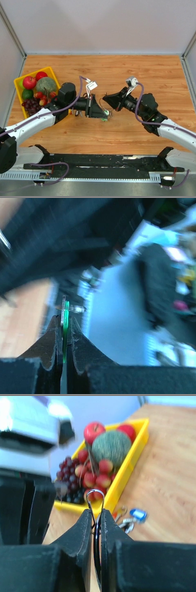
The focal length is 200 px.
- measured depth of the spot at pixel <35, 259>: 9.9 cm
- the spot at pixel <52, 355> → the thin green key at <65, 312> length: 5.1 cm
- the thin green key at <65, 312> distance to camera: 12.6 cm
